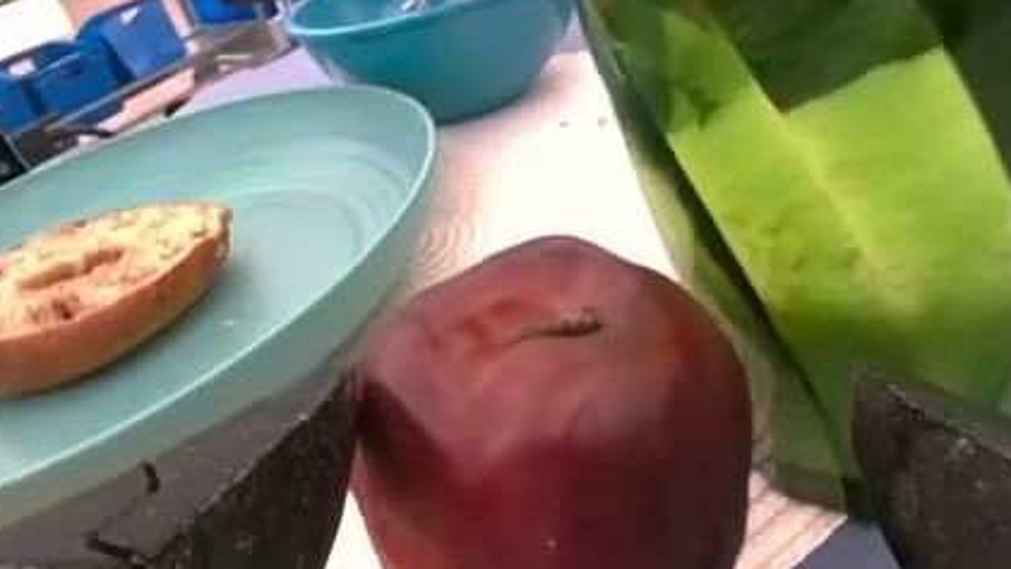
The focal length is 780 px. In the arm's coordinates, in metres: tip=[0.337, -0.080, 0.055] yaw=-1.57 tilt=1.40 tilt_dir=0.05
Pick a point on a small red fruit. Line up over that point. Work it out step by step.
Small red fruit: at (558, 459)
Going straight down, the gripper lands at: (600, 394)
Error right in the image ≈ -0.006 m
Error up in the image ≈ -0.015 m
Image right, in the arm's axes = (cos(yaw), sin(yaw)) = (cos(-1.57), sin(-1.57)) = (0.001, -1.000)
Image up, in the arm's axes = (-sin(yaw), cos(yaw)) = (1.000, 0.001)
Move = error right * image right + error up * image up = -0.006 * (0.001, -1.000) + (-0.015) * (1.000, 0.001) = (-0.015, 0.006) m
New position = tip + move = (0.337, -0.080) + (-0.015, 0.006) = (0.322, -0.074) m
Distance to move = sqrt((-0.015)^2 + 0.006^2) = 0.016 m
Lined up to begin with (within 0.02 m)? 0.016 < 0.02, so yes
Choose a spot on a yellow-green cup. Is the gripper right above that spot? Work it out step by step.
Yellow-green cup: at (882, 140)
Going straight down, the gripper lands at: (600, 394)
Error right in the image ≈ 0.042 m
Error up in the image ≈ 0.010 m
Image right, in the arm's axes = (cos(yaw), sin(yaw)) = (cos(-1.57), sin(-1.57)) = (0.001, -1.000)
Image up, in the arm's axes = (-sin(yaw), cos(yaw)) = (1.000, 0.001)
Move = error right * image right + error up * image up = 0.042 * (0.001, -1.000) + 0.010 * (1.000, 0.001) = (0.010, -0.042) m
New position = tip + move = (0.337, -0.080) + (0.010, -0.042) = (0.347, -0.122) m
Distance to move = sqrt(0.010^2 + (-0.042)^2) = 0.043 m
Lined up (within 0.02 m)? 0.043 >= 0.02, so no
